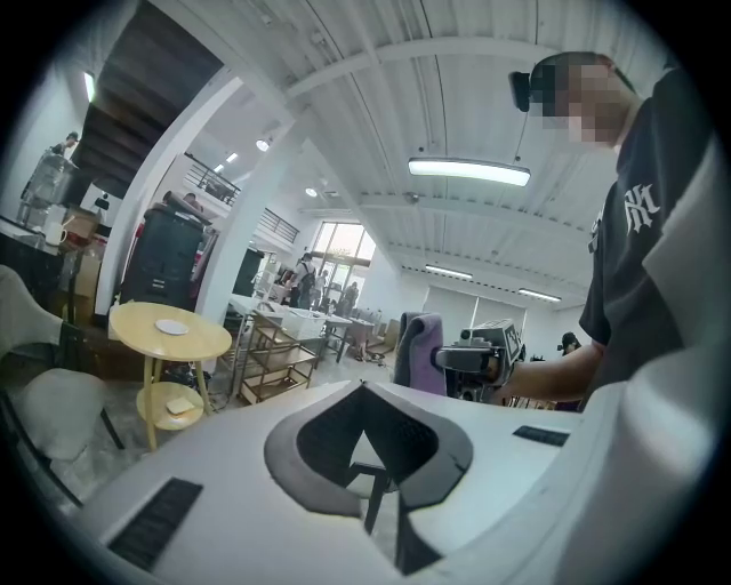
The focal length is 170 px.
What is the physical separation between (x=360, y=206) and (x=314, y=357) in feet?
7.700

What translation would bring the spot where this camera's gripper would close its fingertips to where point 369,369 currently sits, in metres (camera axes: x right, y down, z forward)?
(0.046, 1.357, 2.938)

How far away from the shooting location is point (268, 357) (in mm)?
1073

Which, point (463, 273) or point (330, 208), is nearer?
point (463, 273)

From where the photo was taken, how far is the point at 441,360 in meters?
0.200

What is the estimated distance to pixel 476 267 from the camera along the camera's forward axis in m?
3.483

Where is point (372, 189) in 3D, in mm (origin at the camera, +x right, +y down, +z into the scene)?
(97, -1617, 2414)

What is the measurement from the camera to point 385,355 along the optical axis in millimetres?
4035

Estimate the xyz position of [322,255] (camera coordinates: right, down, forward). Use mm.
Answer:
(-1374, -1208, 5230)

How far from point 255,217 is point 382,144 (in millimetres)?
1558

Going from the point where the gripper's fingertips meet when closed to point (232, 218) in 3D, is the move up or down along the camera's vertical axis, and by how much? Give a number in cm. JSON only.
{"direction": "up", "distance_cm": 65.9}

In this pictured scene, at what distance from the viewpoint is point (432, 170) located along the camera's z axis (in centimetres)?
142.5

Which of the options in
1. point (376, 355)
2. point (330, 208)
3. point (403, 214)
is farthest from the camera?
point (330, 208)

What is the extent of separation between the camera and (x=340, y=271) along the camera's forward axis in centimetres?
505.8

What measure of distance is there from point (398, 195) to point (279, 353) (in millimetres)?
2576

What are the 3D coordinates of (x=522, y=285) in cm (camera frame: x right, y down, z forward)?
(373.3, -21.2, 329.8)

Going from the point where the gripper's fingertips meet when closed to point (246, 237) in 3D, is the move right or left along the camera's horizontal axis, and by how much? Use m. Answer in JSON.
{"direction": "left", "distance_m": 1.012}

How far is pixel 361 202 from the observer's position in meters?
2.602

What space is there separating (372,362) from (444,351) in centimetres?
350.6

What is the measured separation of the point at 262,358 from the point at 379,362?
108.42 inches

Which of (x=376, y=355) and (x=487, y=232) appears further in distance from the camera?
(x=376, y=355)

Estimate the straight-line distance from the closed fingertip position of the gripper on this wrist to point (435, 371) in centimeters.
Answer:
13.0

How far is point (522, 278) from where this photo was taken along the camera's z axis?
9.952 feet

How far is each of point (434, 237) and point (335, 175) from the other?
2.209m

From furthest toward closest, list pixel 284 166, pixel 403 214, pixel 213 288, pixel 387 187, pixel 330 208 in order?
pixel 330 208 → pixel 403 214 → pixel 387 187 → pixel 284 166 → pixel 213 288

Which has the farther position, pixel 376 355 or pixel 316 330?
pixel 376 355

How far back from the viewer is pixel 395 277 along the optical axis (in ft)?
16.322
